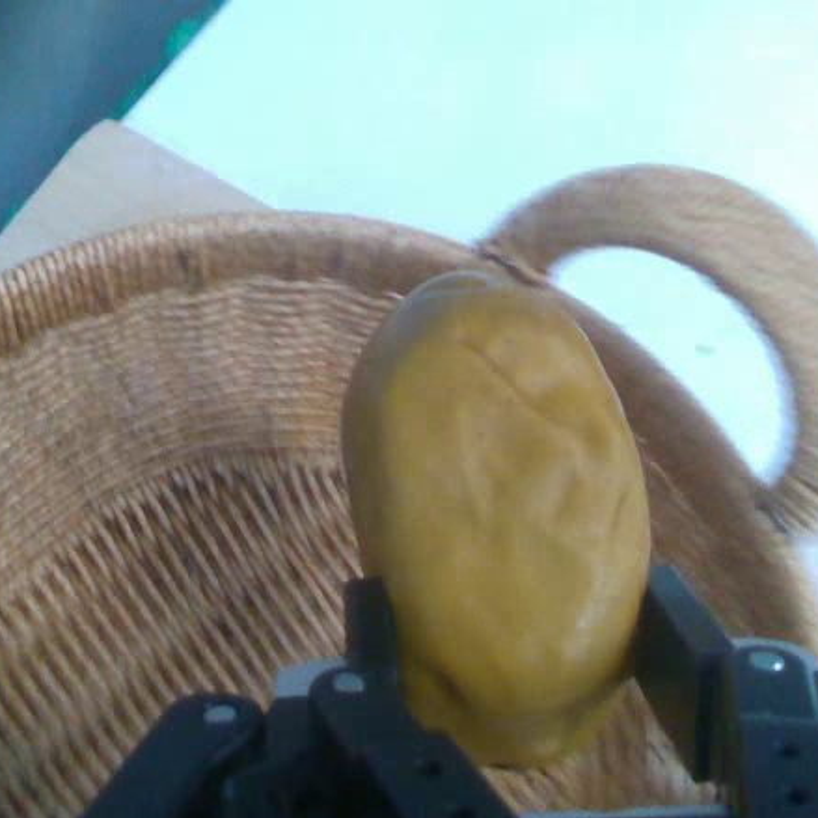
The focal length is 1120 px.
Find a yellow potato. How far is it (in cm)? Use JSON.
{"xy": [494, 505], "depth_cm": 16.4}
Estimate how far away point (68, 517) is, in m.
0.335
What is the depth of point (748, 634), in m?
0.284
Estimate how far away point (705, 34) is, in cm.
41.5
